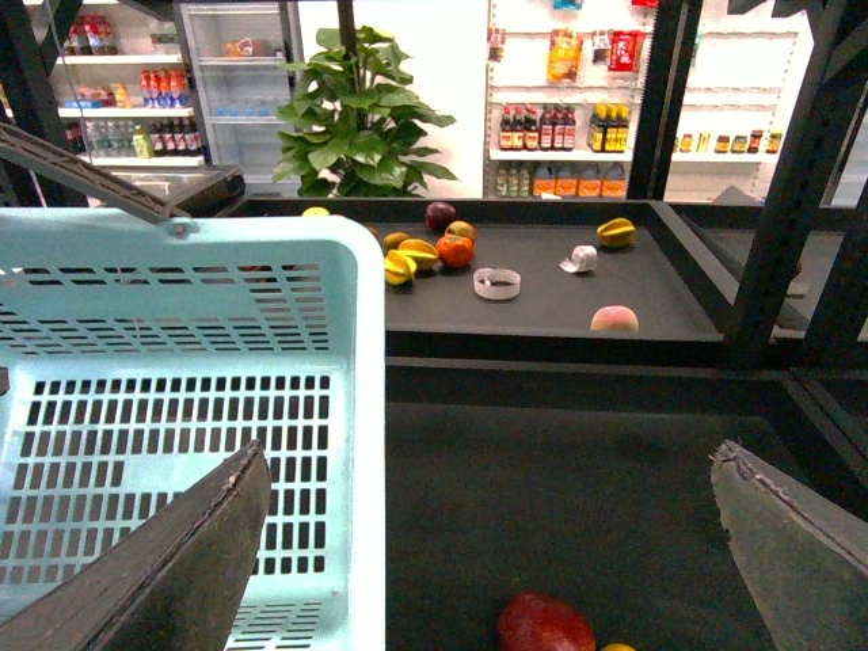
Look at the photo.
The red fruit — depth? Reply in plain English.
The red fruit lies at roughly 470 millimetres from the camera.
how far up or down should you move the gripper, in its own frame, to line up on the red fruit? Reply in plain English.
In end-effector coordinates, the vertical delta from the gripper's pointing axis to the red fruit is 388 millimetres down.
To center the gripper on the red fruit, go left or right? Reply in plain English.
In this image, the red fruit sits on the gripper's right.
